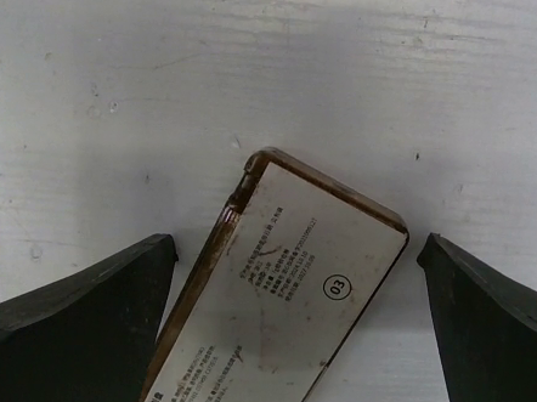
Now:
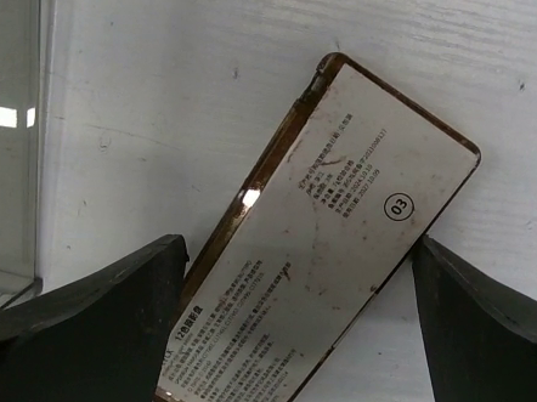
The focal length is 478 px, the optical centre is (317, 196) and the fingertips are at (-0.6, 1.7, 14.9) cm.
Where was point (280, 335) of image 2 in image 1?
out of view
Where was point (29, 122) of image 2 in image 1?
out of view
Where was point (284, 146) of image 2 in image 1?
[223, 241]
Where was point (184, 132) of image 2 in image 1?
[109, 237]
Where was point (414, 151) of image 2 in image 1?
[345, 235]
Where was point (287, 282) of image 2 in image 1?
[240, 364]
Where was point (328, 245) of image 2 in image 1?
[274, 327]
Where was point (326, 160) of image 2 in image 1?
[263, 251]
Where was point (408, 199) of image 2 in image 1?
[345, 279]
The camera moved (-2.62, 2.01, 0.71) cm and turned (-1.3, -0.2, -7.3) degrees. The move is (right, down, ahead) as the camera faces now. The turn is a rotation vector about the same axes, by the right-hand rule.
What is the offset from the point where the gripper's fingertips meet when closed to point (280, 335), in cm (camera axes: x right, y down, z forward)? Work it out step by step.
Match in image 1: out of view, so can't triangulate
Depth by eye: about 15.0 cm
Right of the camera = (x - centre x) * depth / focal length = (280 - 317) * 15.0 / 478 = -1.2 cm
Down from the camera = (y - centre y) * depth / focal length = (335 - 196) * 15.0 / 478 = 4.4 cm
From the fingertips = (right, down, depth) - fingertips = (-1.2, 4.4, 15.0) - (-0.6, 1.7, 14.9) = (-0.6, 2.7, 0.1) cm
Would closing now pinch that exact spot? maybe
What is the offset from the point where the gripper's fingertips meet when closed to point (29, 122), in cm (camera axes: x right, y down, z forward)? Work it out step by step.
Match in image 1: out of view, so can't triangulate
Depth by eye: about 14.5 cm
Right of the camera = (x - centre x) * depth / focal length = (29 - 317) * 14.5 / 478 = -8.7 cm
Down from the camera = (y - centre y) * depth / focal length = (122 - 196) * 14.5 / 478 = -2.2 cm
From the fingertips = (right, down, depth) - fingertips = (-8.7, -2.2, 14.5) - (-0.6, 1.7, 14.9) = (-8.1, -3.9, -0.4) cm
Would closing now pinch that exact spot? no
